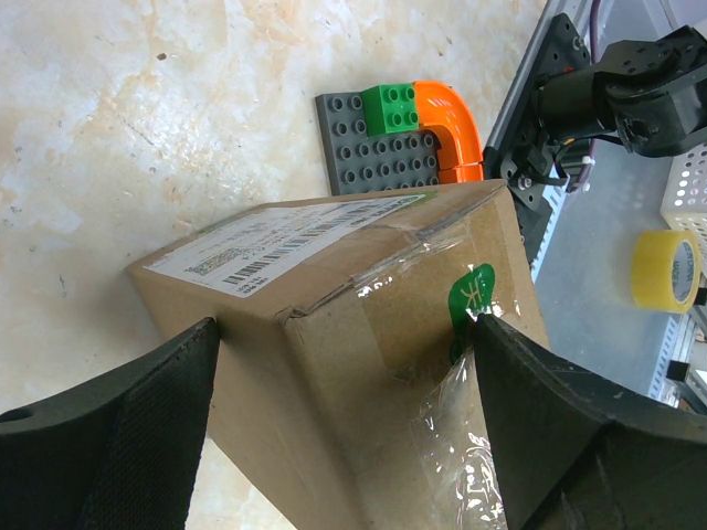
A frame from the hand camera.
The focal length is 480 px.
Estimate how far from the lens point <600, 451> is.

0.075 m

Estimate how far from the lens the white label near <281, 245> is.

0.174 m

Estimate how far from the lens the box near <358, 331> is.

0.120 m

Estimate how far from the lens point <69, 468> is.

0.066 m

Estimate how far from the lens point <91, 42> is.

0.235 m

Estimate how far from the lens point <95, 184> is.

0.239 m

